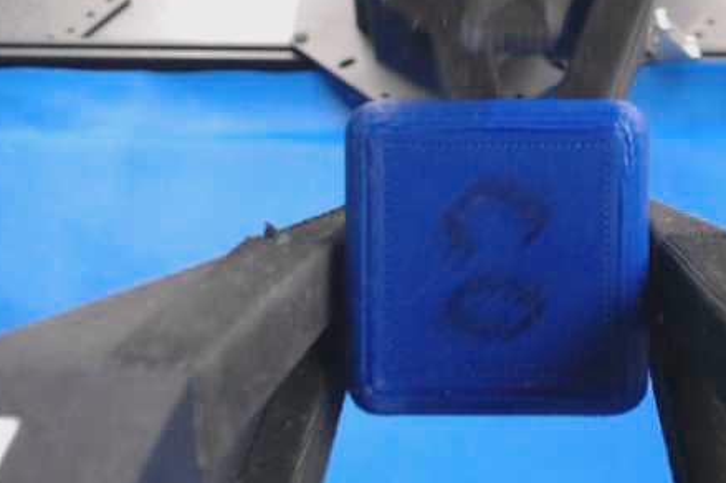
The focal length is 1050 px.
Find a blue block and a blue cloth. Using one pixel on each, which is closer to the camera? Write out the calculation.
Blue block: pixel (496, 252), depth ≈ 14.3 cm
Blue cloth: pixel (124, 192), depth ≈ 58.7 cm
Depths: 14.3 < 58.7
Answer: blue block
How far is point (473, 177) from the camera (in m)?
0.142
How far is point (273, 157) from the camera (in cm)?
60.8
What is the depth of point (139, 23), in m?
0.696
